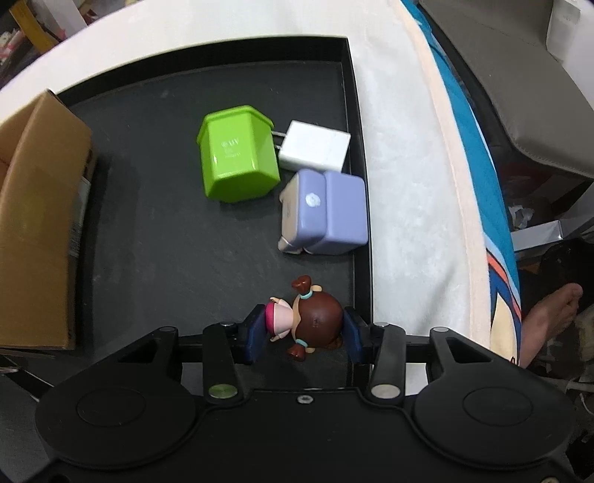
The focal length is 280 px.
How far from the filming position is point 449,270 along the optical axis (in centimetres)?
17.9

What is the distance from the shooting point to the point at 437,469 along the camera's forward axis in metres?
0.03

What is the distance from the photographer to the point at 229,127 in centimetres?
15.9

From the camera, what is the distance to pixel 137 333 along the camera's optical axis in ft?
0.56

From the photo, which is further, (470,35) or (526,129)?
(470,35)

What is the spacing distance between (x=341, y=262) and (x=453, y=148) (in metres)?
0.14

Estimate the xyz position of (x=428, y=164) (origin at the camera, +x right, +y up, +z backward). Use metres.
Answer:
(0.099, 0.066, -0.201)

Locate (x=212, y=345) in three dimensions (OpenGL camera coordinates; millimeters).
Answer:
(-30, -31, -81)

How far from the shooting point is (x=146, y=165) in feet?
0.67

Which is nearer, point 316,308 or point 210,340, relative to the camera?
point 210,340

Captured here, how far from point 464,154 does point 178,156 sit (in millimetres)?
246

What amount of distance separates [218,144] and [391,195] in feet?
0.41

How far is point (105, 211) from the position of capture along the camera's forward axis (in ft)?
0.64

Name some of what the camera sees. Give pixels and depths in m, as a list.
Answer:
- blue printed cloth (479, 156): 0.207 m

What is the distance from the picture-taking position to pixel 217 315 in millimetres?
177

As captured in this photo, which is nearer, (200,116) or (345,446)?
(345,446)

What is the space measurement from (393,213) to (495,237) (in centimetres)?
9.2

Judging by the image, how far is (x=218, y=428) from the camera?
45 mm
